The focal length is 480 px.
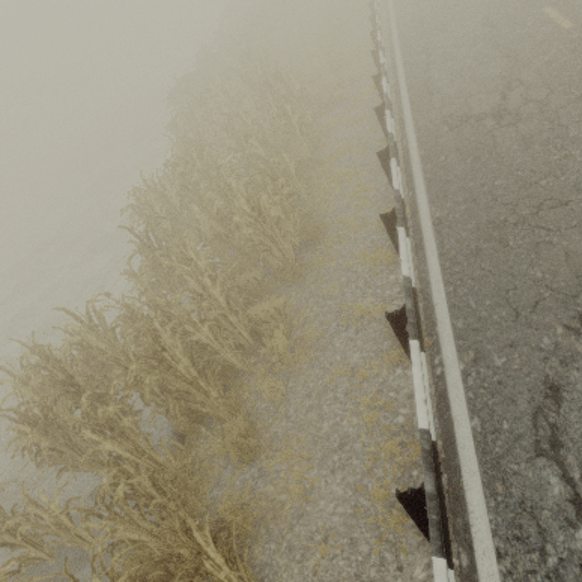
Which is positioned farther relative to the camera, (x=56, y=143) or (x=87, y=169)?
(x=56, y=143)

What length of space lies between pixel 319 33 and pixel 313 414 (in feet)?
60.2

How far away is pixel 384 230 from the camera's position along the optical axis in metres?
8.48

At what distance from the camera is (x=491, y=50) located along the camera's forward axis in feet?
36.0

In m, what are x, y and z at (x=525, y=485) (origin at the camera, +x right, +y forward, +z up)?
(2.06, 4.63, -1.67)

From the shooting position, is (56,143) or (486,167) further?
(56,143)

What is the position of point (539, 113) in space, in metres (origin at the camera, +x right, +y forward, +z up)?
(4.32, 8.29, 3.14)

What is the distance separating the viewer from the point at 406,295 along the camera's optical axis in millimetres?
5690

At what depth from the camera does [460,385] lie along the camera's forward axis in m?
5.60

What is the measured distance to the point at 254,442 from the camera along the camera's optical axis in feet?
20.2

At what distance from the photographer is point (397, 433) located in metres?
5.75

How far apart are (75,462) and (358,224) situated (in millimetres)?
5973

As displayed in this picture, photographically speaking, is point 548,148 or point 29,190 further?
point 29,190

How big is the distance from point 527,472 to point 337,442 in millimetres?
2078

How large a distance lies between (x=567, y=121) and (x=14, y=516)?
32.2ft

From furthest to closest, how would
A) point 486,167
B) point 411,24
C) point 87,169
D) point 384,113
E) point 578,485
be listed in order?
point 87,169 → point 411,24 → point 384,113 → point 486,167 → point 578,485

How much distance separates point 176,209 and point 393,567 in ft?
30.7

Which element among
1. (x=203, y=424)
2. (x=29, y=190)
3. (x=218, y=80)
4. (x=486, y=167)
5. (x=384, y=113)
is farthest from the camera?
(x=29, y=190)

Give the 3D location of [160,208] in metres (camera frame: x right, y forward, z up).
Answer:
(-3.39, 12.06, 2.17)

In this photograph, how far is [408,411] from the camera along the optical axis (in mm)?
5851

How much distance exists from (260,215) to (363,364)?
3.01 m

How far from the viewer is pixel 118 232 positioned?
15.9 m

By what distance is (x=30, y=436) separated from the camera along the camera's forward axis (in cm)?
675
